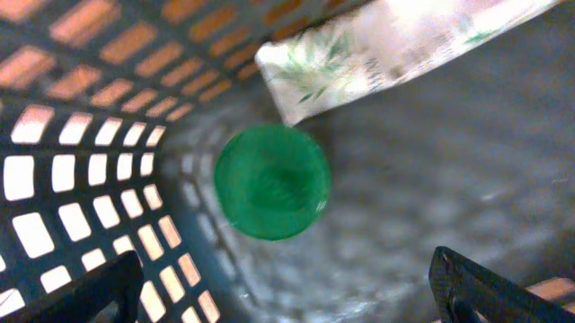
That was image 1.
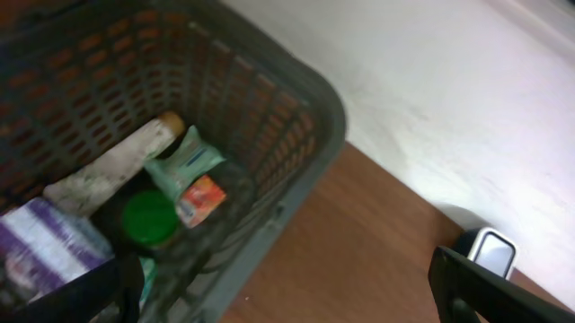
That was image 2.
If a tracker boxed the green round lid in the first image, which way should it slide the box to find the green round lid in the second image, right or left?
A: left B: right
A
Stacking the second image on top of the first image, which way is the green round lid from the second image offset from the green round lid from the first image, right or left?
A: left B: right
A
